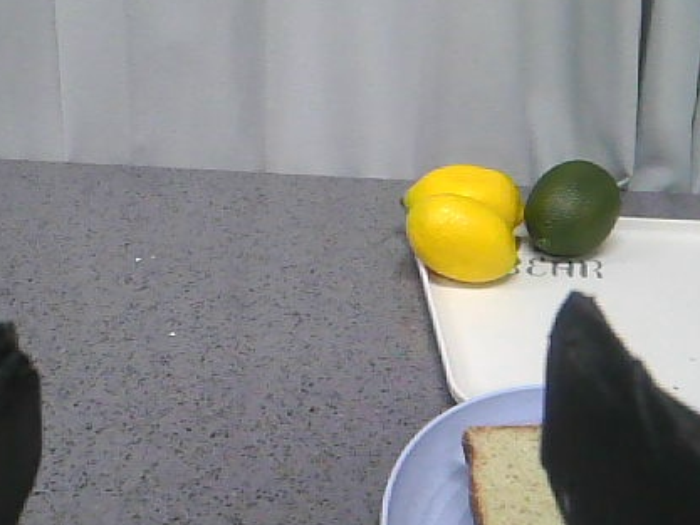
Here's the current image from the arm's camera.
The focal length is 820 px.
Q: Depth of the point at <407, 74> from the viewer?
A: approximately 73.1 cm
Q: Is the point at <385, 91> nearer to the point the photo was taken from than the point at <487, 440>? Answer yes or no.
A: no
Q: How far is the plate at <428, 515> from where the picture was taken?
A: approximately 38.7 cm
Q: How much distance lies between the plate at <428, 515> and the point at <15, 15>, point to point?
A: approximately 54.2 cm
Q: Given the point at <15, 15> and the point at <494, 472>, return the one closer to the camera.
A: the point at <494, 472>
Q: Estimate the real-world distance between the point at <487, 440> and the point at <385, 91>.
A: approximately 42.0 cm
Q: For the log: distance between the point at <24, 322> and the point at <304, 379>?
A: approximately 18.4 cm
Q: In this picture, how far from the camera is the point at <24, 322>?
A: approximately 51.6 cm
